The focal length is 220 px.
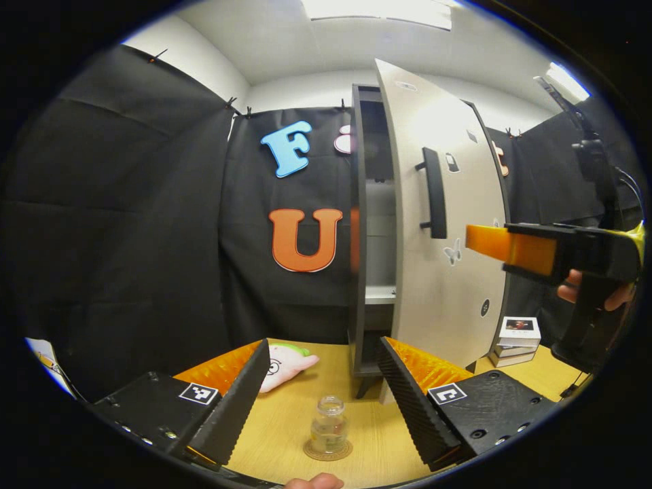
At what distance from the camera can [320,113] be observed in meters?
0.920

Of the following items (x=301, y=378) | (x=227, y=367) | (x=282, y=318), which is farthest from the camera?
(x=282, y=318)

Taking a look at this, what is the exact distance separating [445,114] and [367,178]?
1.289 feet

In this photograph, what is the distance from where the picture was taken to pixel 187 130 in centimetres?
65.3

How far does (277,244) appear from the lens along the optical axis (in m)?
0.890

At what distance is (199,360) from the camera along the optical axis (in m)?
0.683

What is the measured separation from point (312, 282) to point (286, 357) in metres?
0.389

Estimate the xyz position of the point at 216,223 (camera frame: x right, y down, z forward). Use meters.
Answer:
(-0.485, -0.109, 0.878)

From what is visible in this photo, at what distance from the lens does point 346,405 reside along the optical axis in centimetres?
39.3

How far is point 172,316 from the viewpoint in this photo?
0.626 meters

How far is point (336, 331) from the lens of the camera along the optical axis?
0.841 m

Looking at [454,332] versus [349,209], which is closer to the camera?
[454,332]

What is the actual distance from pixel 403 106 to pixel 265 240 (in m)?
0.774

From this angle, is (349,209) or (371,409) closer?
(371,409)

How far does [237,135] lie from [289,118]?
28.4 cm

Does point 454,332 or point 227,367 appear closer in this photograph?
point 227,367

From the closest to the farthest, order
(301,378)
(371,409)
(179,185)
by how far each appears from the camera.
1. (371,409)
2. (301,378)
3. (179,185)

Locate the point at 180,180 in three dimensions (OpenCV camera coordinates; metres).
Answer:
(-0.571, -0.285, 0.684)

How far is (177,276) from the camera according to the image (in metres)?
0.673

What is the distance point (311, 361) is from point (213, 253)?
641 millimetres

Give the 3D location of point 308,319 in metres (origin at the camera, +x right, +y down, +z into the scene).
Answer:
(-0.076, 0.356, 0.858)

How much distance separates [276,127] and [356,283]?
37.50 inches

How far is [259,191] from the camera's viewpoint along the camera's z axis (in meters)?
0.913
